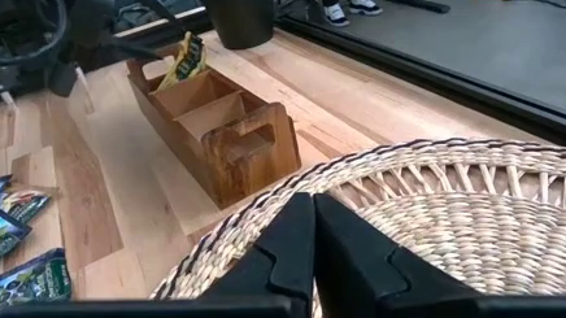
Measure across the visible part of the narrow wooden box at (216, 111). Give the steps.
True size ≈ 8.5 cm
Edges: (172, 148), (243, 90)
Apparent size = √((243 - 172)² + (148 - 90)²) = 92 px
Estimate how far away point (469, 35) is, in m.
2.561
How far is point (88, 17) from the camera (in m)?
0.338
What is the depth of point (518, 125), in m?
0.344
